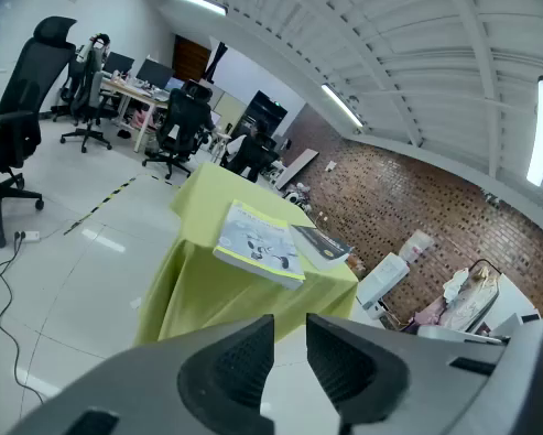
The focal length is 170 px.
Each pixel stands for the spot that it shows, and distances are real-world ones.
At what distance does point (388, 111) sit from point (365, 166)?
128.1cm

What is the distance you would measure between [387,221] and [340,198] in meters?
1.302

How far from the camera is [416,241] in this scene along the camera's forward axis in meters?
1.773

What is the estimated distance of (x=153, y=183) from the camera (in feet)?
5.581

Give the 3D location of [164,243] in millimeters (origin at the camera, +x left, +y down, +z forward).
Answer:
(817, 185, 1164)

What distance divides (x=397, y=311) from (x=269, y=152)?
9.294 feet

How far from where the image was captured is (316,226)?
388.2cm

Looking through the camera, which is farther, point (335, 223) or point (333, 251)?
point (335, 223)

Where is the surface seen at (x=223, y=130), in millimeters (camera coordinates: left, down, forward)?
(930, -1654, 3004)

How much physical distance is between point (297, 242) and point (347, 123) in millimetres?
4894

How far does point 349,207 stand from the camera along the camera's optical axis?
3.334 m

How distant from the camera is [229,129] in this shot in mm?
2744

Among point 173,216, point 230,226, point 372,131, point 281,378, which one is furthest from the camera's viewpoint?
point 372,131

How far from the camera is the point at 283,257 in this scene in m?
0.376

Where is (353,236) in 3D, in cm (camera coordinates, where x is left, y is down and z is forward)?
(-156.9, 34.3, 296.8)

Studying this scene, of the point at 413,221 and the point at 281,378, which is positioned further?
the point at 413,221

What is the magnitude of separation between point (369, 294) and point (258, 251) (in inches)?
90.79

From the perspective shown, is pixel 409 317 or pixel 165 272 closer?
pixel 165 272

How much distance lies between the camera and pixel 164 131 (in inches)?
69.92

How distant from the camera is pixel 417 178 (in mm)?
2280

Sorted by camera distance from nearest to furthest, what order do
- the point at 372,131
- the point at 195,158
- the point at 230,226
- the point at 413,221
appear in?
the point at 230,226 → the point at 413,221 → the point at 195,158 → the point at 372,131

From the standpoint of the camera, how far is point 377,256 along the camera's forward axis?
2.403 metres

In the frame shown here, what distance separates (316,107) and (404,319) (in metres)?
4.852
